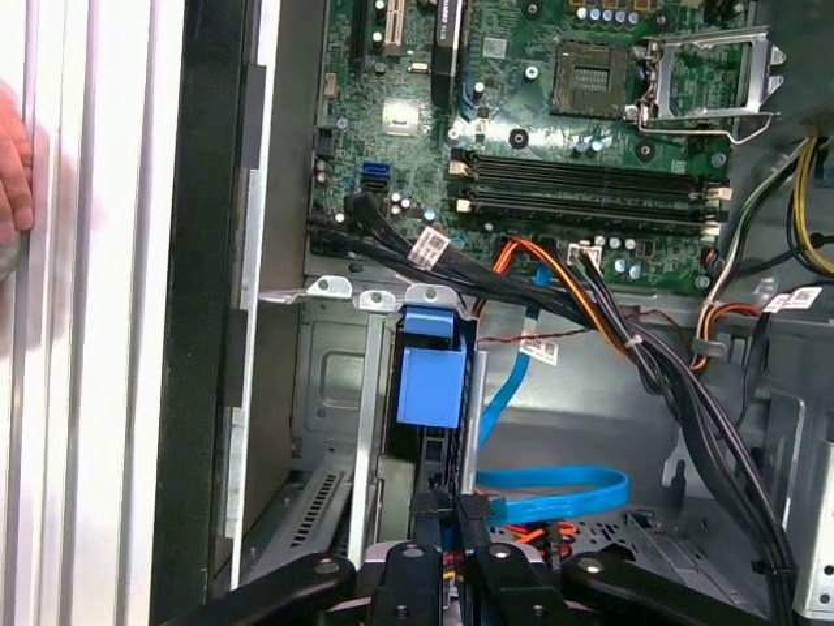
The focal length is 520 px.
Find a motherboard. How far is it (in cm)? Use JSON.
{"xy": [485, 114], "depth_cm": 30.5}
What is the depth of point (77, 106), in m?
0.332
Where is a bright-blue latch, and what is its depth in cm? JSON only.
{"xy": [433, 381], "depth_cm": 17.6}
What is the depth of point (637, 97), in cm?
30.2
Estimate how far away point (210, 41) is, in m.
0.154
